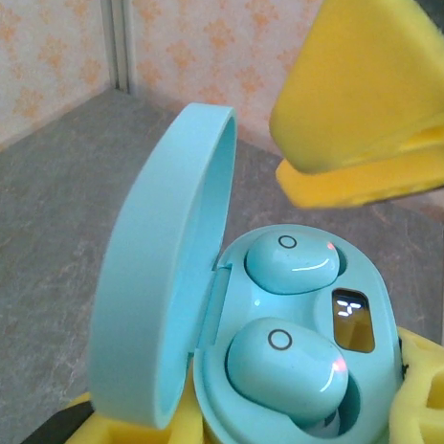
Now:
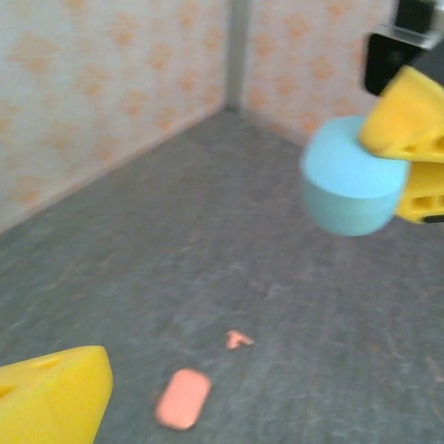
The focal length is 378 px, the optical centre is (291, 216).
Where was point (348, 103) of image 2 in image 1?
[255, 74]
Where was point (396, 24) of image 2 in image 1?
moved
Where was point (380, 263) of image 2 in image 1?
hidden
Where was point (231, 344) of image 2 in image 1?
hidden
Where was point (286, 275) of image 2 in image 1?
hidden
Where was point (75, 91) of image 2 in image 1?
out of view
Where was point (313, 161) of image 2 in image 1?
moved
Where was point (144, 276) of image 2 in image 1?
[11, 310]
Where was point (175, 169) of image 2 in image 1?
[50, 166]
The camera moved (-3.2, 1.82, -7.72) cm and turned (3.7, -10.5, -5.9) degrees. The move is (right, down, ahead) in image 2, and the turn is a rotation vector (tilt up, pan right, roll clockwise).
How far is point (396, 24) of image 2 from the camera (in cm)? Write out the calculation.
Match in image 1: it moved, so can't triangulate
Depth by eye ≈ 21.8 cm
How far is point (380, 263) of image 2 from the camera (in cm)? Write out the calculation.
Match in image 1: hidden, so can't triangulate
Depth by eye ≈ 63.0 cm
